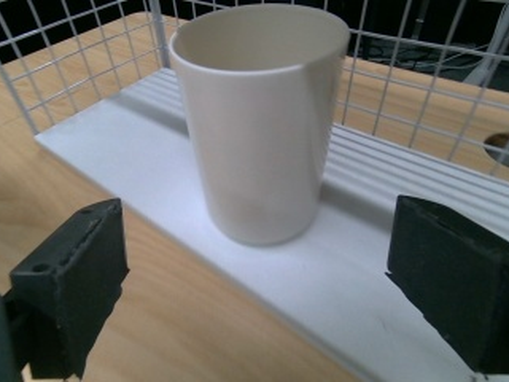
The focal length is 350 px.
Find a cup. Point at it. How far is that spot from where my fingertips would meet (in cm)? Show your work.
Where the fingertips would meet: pixel (254, 210), depth ≈ 11.2 cm
Cup: pixel (258, 53), depth ≈ 17.3 cm
Forward = object depth − fingertip depth = 17.3 − 11.2 = 6.1 cm
Right of the fingertips ≈ 0.7 cm
Down from the fingertips ≈ -7.5 cm
Distance = √(forward² + right² + down²) = √(6.1² + 0.7² + (-7.5)²) = 9.7 cm
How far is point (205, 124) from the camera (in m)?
0.140
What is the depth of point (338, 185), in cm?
21.8
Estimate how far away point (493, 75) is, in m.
1.598
